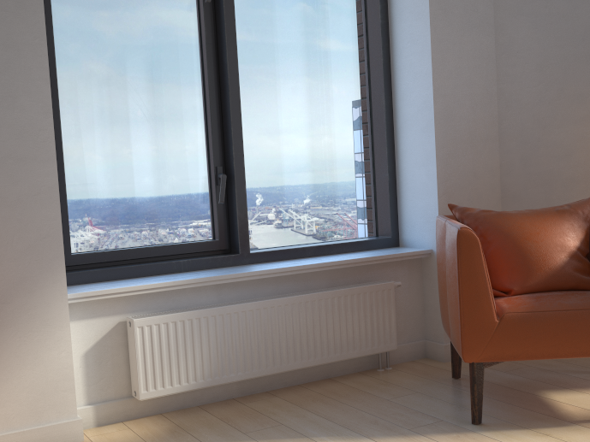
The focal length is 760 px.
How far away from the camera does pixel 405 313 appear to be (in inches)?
161

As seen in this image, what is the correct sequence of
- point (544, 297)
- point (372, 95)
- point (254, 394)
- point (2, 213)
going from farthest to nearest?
point (372, 95)
point (254, 394)
point (544, 297)
point (2, 213)

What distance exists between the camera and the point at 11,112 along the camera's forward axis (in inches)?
115

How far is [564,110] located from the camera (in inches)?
162

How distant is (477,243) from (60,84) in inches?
78.2

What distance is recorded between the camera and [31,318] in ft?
9.74

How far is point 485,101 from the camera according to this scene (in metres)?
4.16

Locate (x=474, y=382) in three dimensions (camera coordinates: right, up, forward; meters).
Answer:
(0.71, -0.64, 3.01)

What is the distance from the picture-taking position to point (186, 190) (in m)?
3.79

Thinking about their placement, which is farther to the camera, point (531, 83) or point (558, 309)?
point (531, 83)

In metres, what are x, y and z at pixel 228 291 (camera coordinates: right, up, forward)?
(-0.32, -0.34, 3.57)

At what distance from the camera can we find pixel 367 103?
4332 millimetres

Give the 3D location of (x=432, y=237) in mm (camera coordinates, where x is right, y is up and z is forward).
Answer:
(732, -87, 4059)

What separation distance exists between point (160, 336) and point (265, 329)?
1.69ft

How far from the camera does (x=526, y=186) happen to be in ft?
13.7

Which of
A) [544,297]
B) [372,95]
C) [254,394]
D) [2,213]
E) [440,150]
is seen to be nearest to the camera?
[2,213]

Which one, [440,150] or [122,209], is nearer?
[122,209]

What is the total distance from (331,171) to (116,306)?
1.50 metres

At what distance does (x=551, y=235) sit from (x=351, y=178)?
1299 mm

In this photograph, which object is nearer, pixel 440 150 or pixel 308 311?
pixel 308 311

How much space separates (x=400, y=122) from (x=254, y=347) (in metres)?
1.54

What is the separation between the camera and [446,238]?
3.22m

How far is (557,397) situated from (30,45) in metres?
2.65
